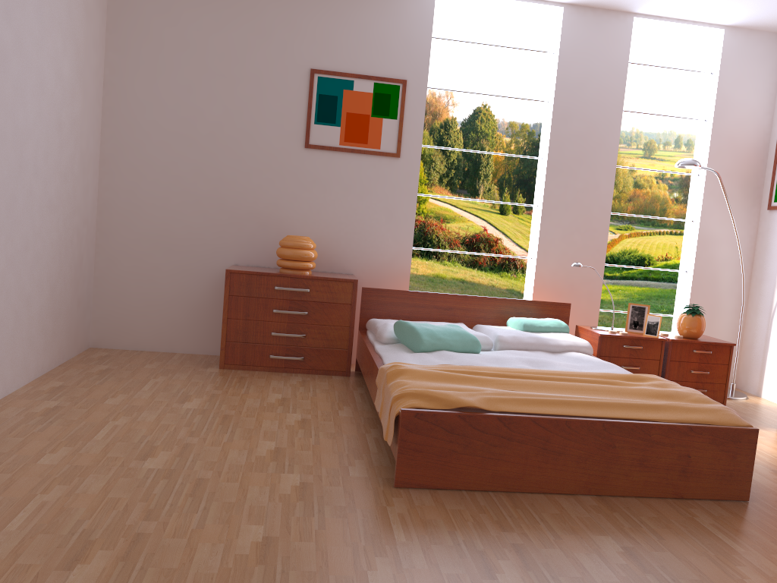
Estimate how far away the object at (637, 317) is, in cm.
430.8
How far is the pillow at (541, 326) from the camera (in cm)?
430.6
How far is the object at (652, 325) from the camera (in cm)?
421.2
